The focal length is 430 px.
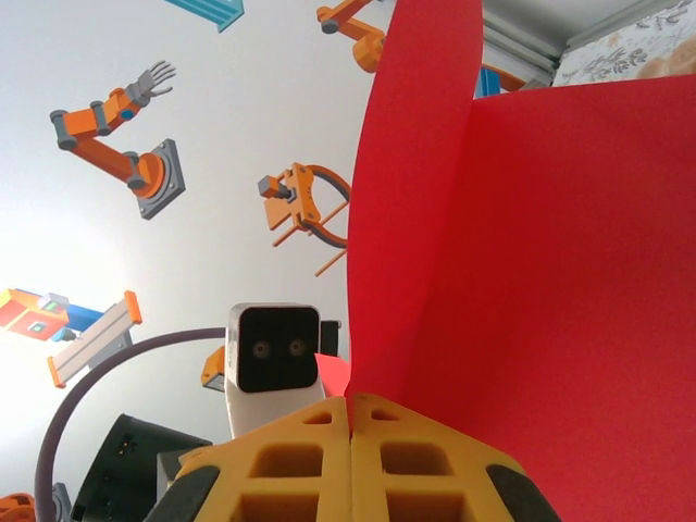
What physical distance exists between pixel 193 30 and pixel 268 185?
0.241 meters

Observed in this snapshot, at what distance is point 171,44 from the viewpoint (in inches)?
23.87

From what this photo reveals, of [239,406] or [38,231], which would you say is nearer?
[239,406]

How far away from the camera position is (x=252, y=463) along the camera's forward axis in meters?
0.065

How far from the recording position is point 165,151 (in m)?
0.628

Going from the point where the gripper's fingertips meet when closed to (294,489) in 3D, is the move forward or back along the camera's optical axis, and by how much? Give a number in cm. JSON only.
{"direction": "back", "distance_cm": 3.4}

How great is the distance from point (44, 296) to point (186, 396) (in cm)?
25.5

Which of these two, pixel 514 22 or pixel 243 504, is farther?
pixel 514 22

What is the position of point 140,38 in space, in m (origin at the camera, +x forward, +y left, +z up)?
(0.597, 0.293, 0.312)

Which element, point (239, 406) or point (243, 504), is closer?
point (243, 504)

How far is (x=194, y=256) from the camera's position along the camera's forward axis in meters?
0.656

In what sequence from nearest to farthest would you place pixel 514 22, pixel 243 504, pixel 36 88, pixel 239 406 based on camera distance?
1. pixel 243 504
2. pixel 239 406
3. pixel 36 88
4. pixel 514 22

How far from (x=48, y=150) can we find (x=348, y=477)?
0.706m

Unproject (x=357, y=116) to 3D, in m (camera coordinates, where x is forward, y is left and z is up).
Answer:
(0.672, -0.013, 0.225)

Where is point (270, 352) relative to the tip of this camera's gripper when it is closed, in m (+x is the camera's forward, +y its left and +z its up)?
(0.114, 0.039, -0.011)

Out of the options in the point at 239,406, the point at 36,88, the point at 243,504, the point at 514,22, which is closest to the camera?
the point at 243,504

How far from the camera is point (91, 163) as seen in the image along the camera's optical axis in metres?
0.607

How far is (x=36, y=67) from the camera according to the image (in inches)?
22.74

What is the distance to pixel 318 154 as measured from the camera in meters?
0.670

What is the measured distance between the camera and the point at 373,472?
6.2 centimetres

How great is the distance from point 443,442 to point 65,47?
724 mm

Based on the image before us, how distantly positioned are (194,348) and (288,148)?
34.5 cm

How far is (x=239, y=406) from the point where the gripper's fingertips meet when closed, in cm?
11.9

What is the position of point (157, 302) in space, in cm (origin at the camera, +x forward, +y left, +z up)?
(65.4, 29.4, -6.5)

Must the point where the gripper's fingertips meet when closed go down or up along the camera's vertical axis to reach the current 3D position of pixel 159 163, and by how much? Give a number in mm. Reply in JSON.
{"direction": "up", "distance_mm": 176}

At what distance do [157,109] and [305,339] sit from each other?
1.775 ft

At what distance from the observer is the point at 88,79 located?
1.943 ft
